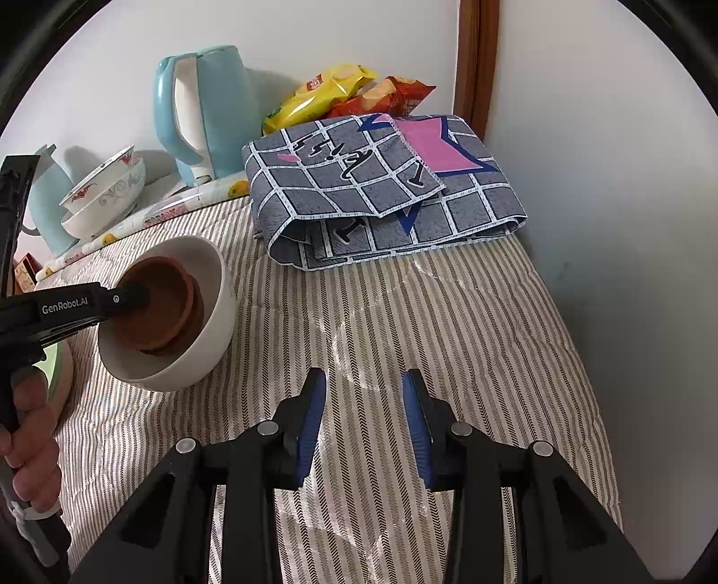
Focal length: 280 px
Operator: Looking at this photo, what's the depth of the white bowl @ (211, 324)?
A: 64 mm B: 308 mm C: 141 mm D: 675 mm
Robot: C: 141 mm
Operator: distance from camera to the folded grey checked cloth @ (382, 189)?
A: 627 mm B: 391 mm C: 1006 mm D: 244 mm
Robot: D: 244 mm
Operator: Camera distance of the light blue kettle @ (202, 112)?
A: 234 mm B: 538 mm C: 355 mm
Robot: A: 234 mm
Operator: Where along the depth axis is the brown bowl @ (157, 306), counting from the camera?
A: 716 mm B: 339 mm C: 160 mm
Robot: C: 160 mm
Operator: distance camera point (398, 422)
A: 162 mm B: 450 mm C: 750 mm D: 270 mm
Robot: A: 162 mm
